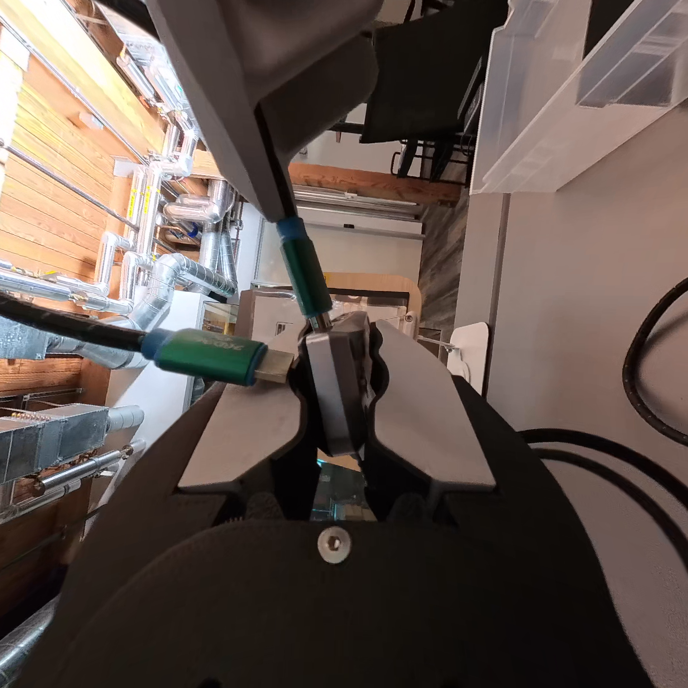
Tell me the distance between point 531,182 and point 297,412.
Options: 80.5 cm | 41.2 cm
41.2 cm
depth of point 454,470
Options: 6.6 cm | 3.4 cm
6.6 cm
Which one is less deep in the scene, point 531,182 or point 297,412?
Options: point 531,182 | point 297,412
point 297,412
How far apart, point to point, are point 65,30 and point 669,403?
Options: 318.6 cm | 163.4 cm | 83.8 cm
318.6 cm
